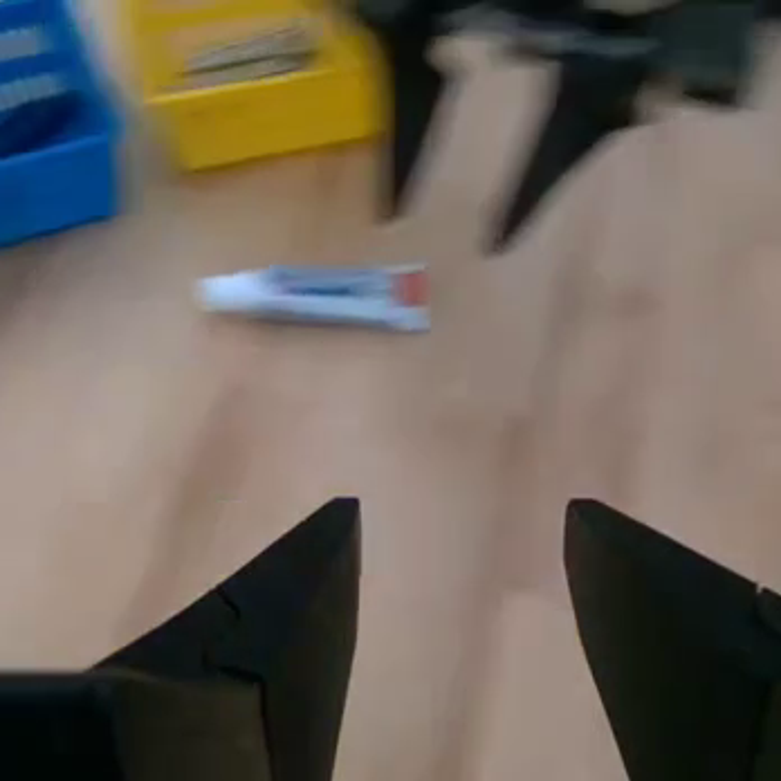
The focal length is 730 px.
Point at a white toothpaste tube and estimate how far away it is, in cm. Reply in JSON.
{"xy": [342, 295], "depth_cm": 33.8}
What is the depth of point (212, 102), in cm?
34.3
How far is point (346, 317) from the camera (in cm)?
33.8
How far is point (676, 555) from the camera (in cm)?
8.3
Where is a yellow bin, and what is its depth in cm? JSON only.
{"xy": [227, 122], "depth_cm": 35.7}
